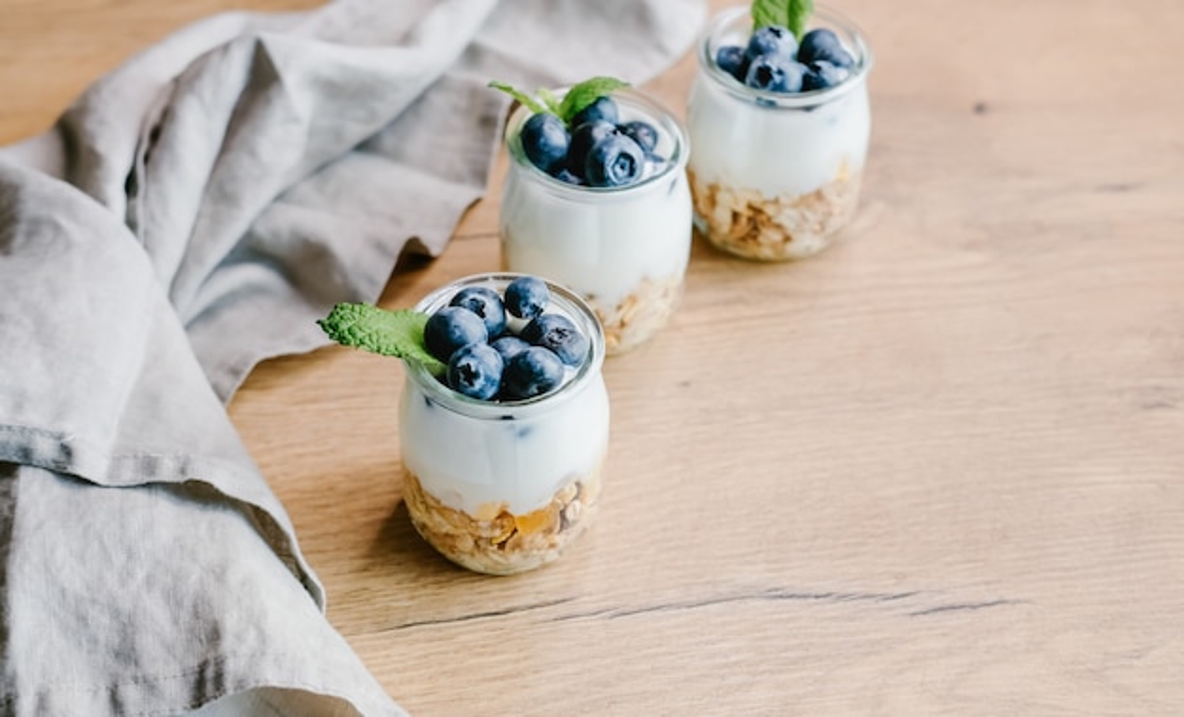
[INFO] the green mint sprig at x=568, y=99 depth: 83.8 cm
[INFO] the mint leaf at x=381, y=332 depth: 74.0 cm
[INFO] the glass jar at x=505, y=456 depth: 75.1 cm
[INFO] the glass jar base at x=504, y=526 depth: 77.1 cm
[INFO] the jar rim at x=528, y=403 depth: 73.8 cm
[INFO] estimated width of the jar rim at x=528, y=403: 6.5 cm
